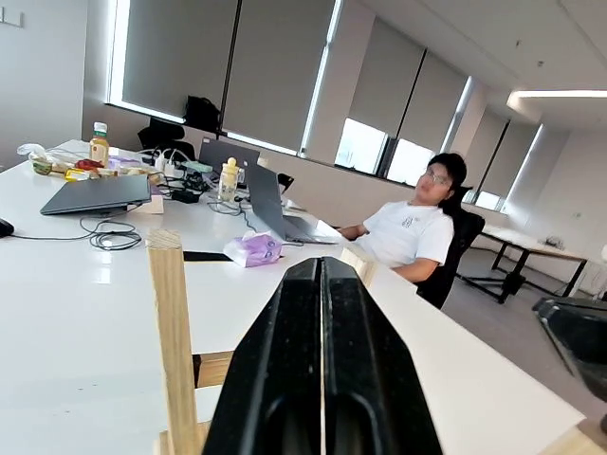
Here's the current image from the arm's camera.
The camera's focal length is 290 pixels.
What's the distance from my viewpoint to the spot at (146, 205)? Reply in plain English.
Roughly 751 mm.
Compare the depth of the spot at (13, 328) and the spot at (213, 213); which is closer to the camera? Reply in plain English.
I'd say the spot at (13, 328).
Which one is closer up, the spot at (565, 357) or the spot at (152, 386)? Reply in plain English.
That would be the spot at (565, 357).
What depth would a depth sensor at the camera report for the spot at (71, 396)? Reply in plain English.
The spot at (71, 396) sits about 282 mm away.
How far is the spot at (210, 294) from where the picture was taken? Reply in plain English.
The depth is 516 mm.
